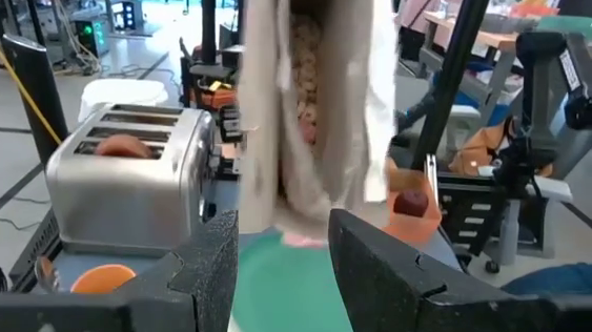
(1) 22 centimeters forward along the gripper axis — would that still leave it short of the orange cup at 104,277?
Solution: yep
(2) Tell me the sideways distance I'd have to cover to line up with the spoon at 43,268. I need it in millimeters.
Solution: left 251 millimeters
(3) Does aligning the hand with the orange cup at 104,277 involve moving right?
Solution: nope
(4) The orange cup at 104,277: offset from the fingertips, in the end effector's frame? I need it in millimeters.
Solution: left 217 millimeters, then down 239 millimeters, then forward 278 millimeters
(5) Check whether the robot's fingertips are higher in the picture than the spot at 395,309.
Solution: yep
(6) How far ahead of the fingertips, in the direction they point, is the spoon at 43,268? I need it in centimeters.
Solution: 21.8 centimeters
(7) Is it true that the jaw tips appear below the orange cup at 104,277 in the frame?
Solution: nope
